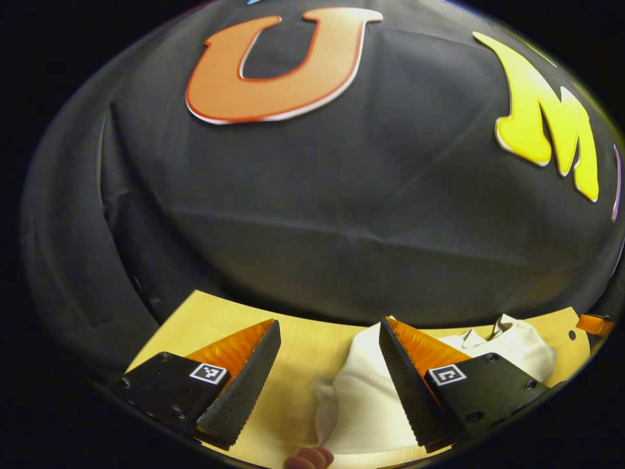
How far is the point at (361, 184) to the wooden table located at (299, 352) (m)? 0.263
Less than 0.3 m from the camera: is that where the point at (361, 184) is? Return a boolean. True
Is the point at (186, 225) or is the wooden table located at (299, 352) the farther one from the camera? point at (186, 225)
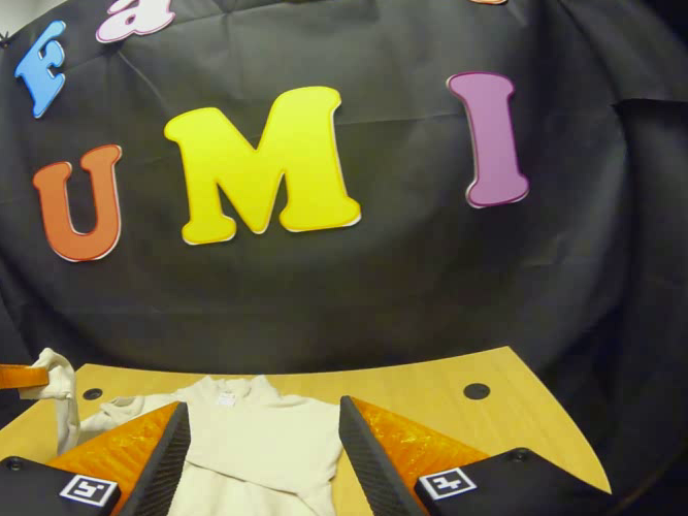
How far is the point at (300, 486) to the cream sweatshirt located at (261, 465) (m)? 0.073
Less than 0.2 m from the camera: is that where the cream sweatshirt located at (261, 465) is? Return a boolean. False
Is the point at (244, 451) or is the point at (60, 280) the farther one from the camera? point at (60, 280)
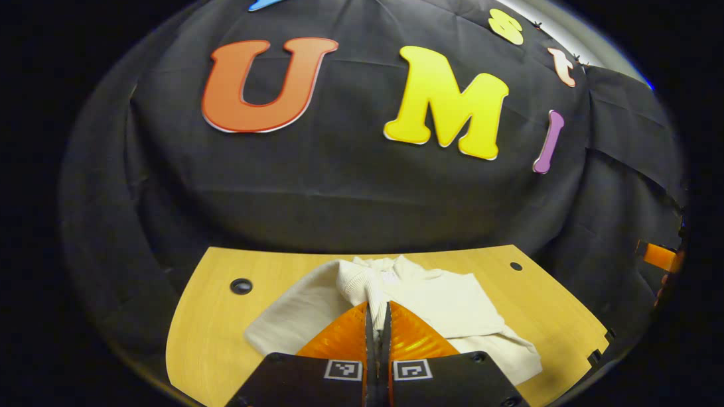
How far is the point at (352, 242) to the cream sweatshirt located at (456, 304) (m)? 0.319
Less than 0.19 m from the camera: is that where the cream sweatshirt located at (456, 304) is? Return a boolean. False
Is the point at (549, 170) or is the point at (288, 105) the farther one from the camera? point at (549, 170)
